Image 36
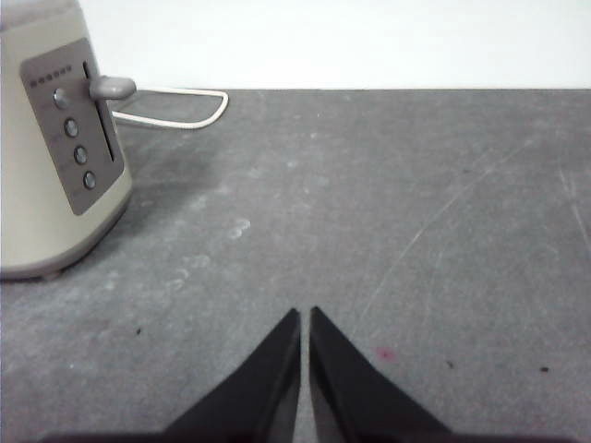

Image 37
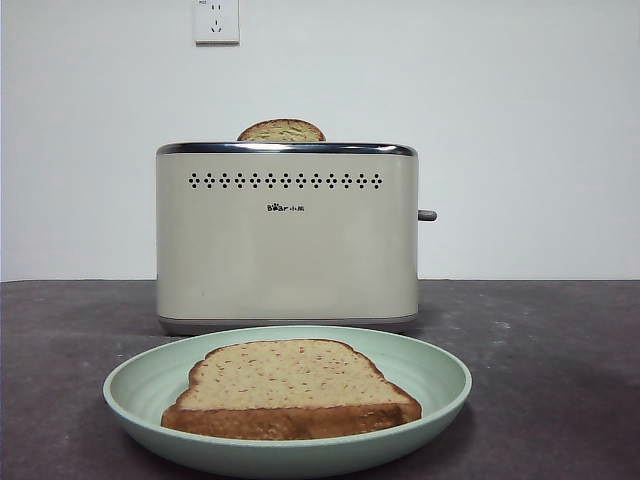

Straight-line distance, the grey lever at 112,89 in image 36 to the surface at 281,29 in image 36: 41.3 cm.
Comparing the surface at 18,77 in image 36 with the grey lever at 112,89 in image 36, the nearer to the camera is the surface at 18,77 in image 36.
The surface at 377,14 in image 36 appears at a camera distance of 62.7 cm.
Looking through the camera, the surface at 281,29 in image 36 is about 65.3 cm away.
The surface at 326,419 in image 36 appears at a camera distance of 9.2 cm.
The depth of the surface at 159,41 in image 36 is 68.4 cm.
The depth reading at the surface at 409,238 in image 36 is 35.1 cm.
